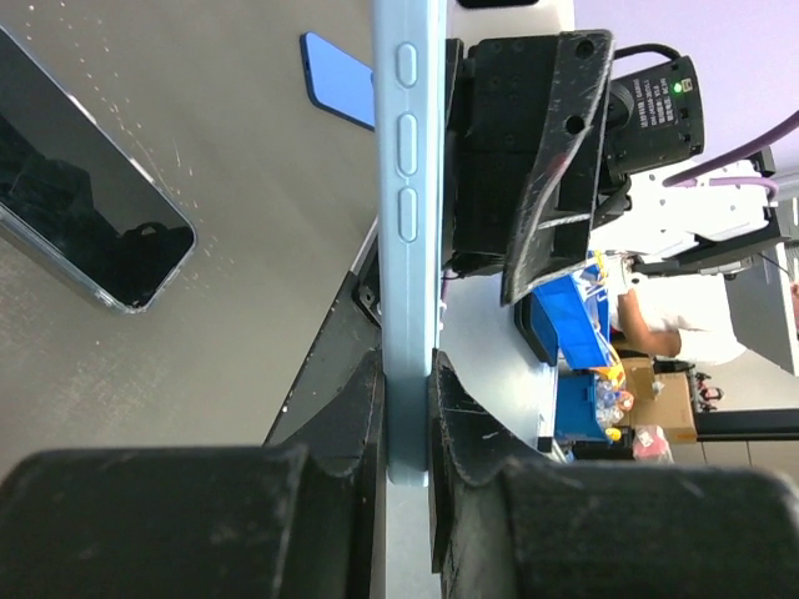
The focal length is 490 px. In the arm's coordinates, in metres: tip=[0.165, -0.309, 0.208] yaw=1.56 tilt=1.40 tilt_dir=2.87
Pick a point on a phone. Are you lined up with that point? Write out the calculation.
Phone: at (81, 205)
Going straight down, the gripper lands at: (95, 416)
Error right in the image ≈ -0.038 m
Error up in the image ≈ 0.104 m
Image right, in the arm's axes = (cos(yaw), sin(yaw)) = (cos(1.56), sin(1.56)) = (0.011, 1.000)
Image up, in the arm's axes = (-sin(yaw), cos(yaw)) = (-1.000, 0.011)
Move = error right × image right + error up × image up = -0.038 × (0.011, 1.000) + 0.104 × (-1.000, 0.011) = (-0.104, -0.037) m
Target = tip + move = (0.165, -0.309) + (-0.104, -0.037) = (0.061, -0.346) m
Length of the move = √((-0.104)² + (-0.037)²) = 0.110 m
Lined up (within 0.02 m)? 0.110 ≥ 0.02, so no
